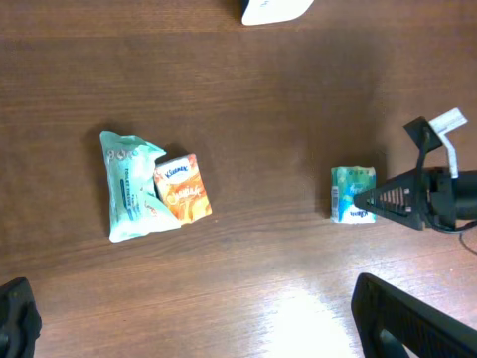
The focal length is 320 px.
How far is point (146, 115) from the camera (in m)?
0.396
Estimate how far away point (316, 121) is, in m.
0.444
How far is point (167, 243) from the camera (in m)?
0.406
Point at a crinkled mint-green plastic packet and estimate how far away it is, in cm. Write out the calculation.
Location: (140, 214)
Endpoints: (136, 136), (145, 233)
Span in pixels = sqrt((145 - 136)^2 + (233 - 136)^2) = 97 px
Actual span: about 11.0 cm
Depth = focal length * actual span / span in pixels = 320 * 11.0 / 97 = 36.3 cm
